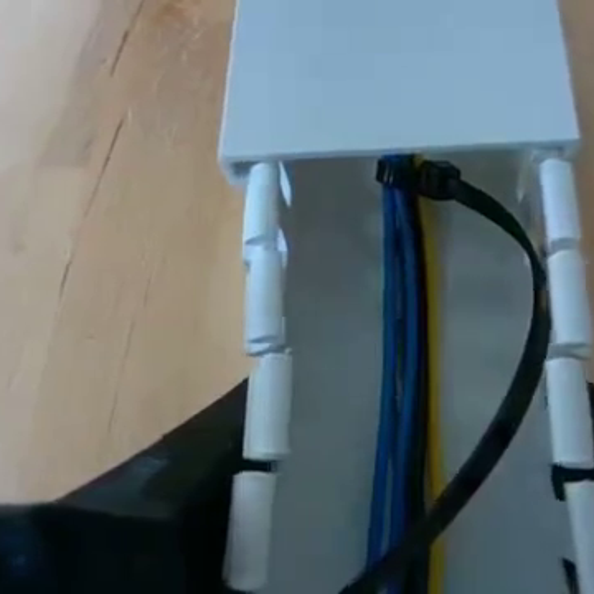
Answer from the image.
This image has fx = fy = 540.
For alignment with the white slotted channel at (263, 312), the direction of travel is left.
